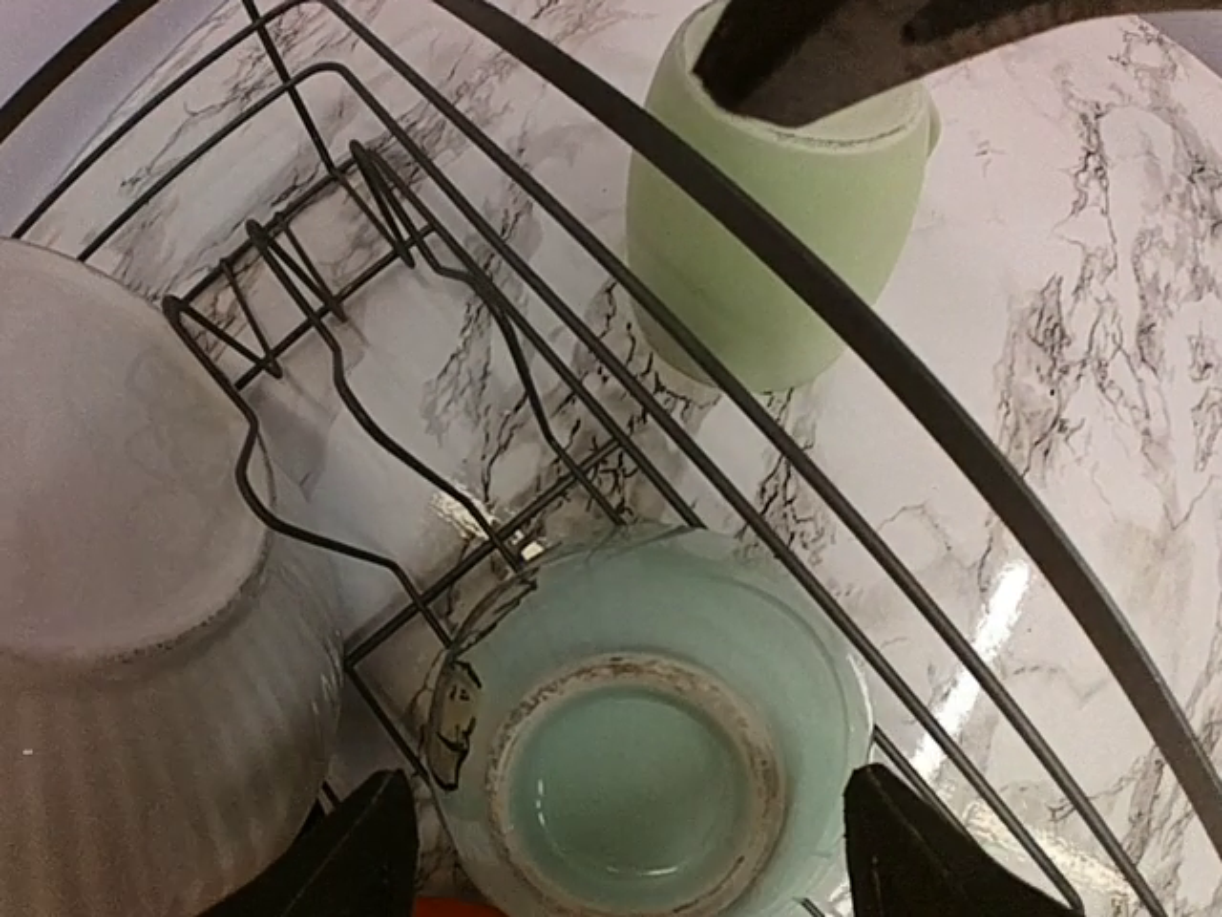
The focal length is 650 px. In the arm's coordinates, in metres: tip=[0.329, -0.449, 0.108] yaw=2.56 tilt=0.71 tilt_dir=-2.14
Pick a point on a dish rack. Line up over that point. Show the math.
Dish rack: at (417, 239)
Where the gripper would land: (631, 791)
Gap right in the image ~ -0.076 m
Gap up in the image ~ 0.172 m
Image right, in the arm's axes = (cos(yaw), sin(yaw)) = (cos(2.56), sin(2.56)) = (-0.836, 0.549)
Image up, in the arm's axes = (-sin(yaw), cos(yaw)) = (-0.549, -0.836)
Move = gap right * image right + gap up * image up = -0.076 * (-0.836, 0.549) + 0.172 * (-0.549, -0.836) = (-0.031, -0.186) m
Target = tip + move = (0.329, -0.449) + (-0.031, -0.186) = (0.298, -0.635) m
Distance to move = sqrt((-0.031)**2 + (-0.186)**2) = 0.189 m
Lined up to begin with (within 0.02 m)? 0.189 >= 0.02, so no
